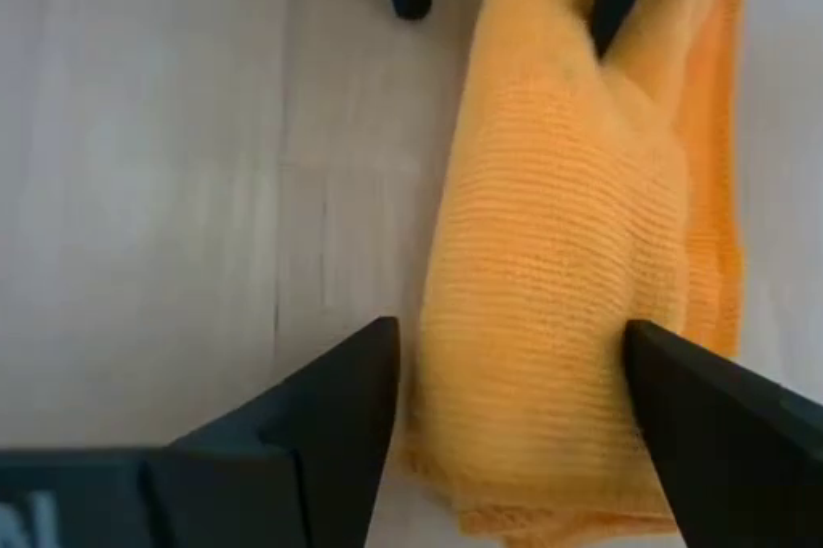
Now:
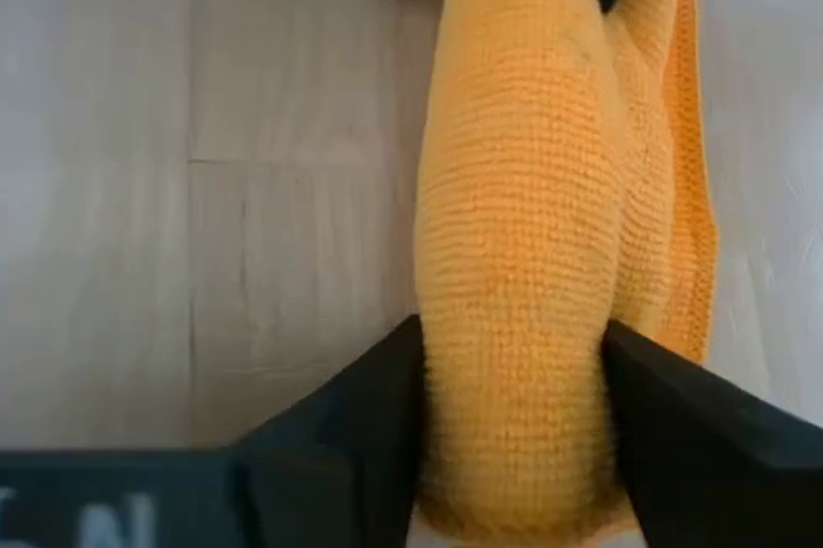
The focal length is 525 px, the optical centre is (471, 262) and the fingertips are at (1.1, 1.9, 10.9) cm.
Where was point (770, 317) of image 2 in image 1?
[795, 334]
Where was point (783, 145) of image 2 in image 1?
[815, 185]
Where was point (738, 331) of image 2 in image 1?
[760, 347]
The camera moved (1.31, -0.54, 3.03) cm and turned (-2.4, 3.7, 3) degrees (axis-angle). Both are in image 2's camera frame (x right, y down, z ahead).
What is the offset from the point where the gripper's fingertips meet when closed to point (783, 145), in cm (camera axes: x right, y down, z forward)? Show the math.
In image 1: (815, 185)
Lens distortion: small, but the shift is too small to rely on once the turn is undone
Depth ≈ 14.5 cm
Right of the camera = (x − centre x) × depth ÷ focal length = (783 − 471) × 14.5 ÷ 525 = 8.6 cm
Down from the camera = (y − centre y) × depth ÷ focal length = (145 − 262) × 14.5 ÷ 525 = -3.2 cm
From the fingertips = (right, down, depth) − fingertips = (8.6, -3.2, 14.5) − (1.1, 1.9, 10.9) = (7.5, -5.1, 3.6) cm
Between the fingers? no
